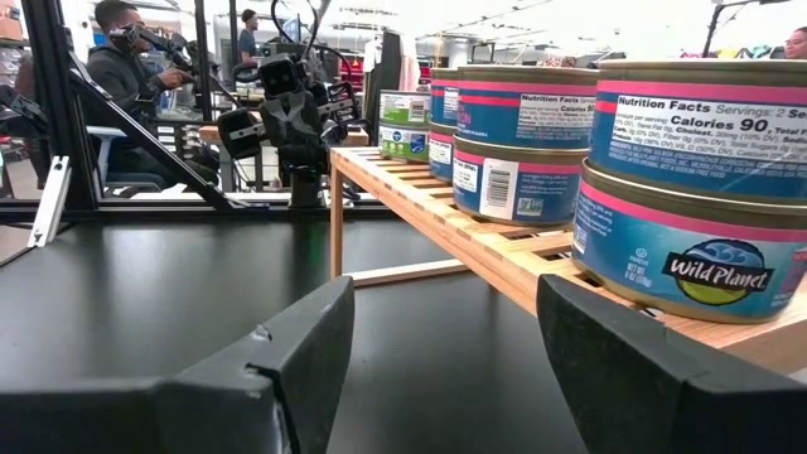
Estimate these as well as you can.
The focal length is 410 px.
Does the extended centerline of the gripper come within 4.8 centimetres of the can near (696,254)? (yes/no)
No.
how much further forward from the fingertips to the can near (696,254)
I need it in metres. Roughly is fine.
The can near (696,254) is 0.03 metres ahead.
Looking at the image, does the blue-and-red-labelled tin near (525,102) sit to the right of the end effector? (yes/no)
Yes.
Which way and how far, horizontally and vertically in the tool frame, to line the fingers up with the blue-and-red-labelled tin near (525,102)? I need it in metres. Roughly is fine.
Move the gripper 0.05 metres right and 0.04 metres up.
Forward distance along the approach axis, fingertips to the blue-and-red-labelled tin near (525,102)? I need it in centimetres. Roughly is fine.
That'd be 13 centimetres.
